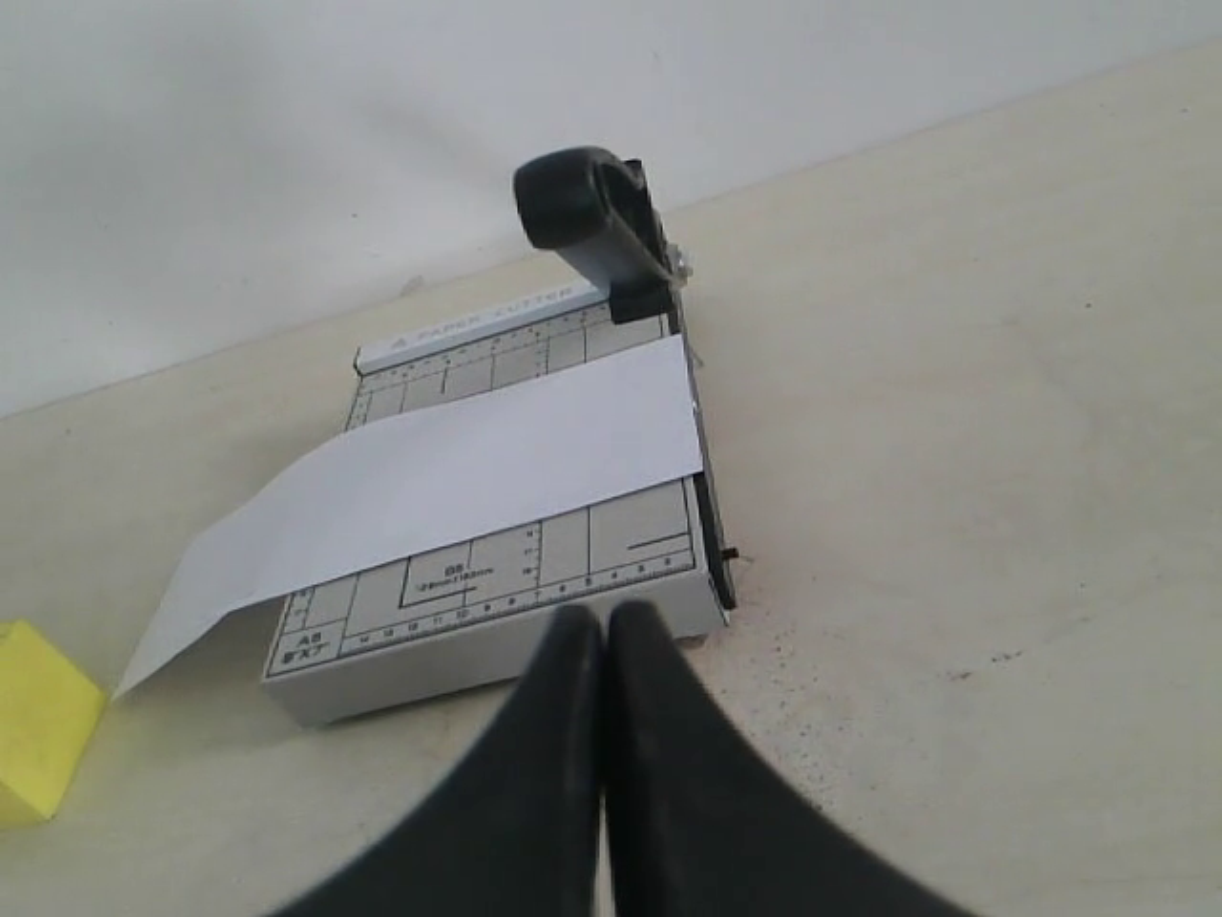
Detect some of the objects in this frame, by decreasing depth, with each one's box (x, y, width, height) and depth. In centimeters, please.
1. white paper sheet: [116, 336, 587, 359]; 42.6 cm
2. paper cutter: [263, 147, 472, 577]; 34.8 cm

